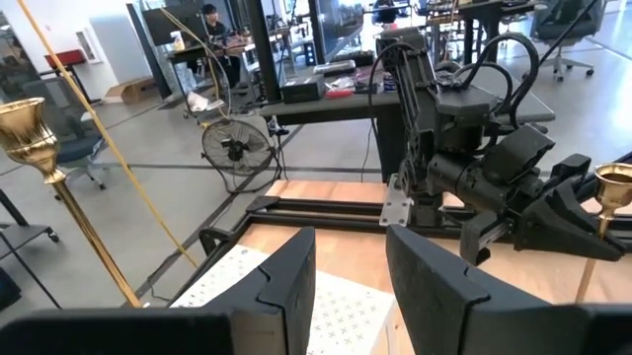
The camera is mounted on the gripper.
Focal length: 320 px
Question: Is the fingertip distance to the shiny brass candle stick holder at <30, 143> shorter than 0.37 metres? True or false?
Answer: True

